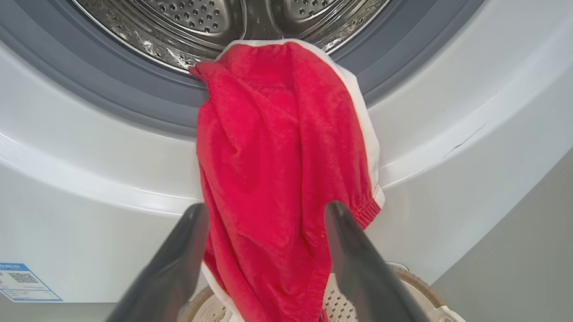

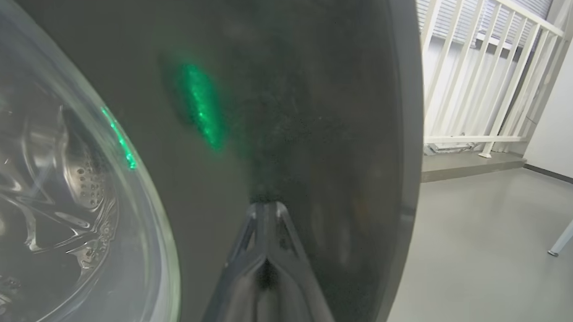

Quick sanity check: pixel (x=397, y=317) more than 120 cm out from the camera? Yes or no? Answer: No
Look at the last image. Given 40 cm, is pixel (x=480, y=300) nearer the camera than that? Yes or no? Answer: No
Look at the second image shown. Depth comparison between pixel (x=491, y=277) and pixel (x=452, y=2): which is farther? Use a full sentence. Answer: Of pixel (x=491, y=277) and pixel (x=452, y=2), the one sitting further away is pixel (x=452, y=2).
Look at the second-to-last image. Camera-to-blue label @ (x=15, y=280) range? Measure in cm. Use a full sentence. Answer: The range from the camera to the blue label @ (x=15, y=280) is 32.9 cm.
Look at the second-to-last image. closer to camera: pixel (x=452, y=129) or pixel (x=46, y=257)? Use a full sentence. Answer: Weighing pixel (x=452, y=129) against pixel (x=46, y=257) for camera distance, the nearer is pixel (x=452, y=129).
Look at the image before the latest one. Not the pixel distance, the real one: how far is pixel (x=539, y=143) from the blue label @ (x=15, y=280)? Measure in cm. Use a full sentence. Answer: As the crow flies, pixel (x=539, y=143) to the blue label @ (x=15, y=280) is 55.5 cm.
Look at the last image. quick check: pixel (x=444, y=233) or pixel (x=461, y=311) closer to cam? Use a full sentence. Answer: Looking at pixel (x=444, y=233) and pixel (x=461, y=311), the camera sits closer to pixel (x=461, y=311).
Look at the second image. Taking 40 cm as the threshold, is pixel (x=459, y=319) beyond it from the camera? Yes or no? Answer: Yes
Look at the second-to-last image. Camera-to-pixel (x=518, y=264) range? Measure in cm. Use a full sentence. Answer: The depth at pixel (x=518, y=264) is 54.4 cm.
